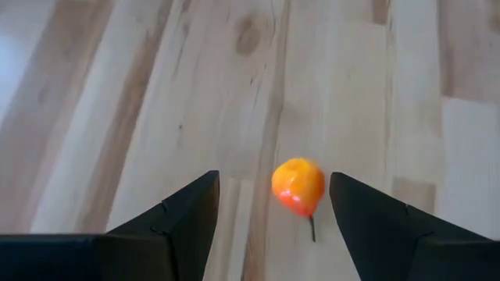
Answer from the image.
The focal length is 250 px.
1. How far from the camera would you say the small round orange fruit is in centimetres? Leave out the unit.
14.4
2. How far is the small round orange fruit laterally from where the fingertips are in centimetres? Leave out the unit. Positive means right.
+1.6
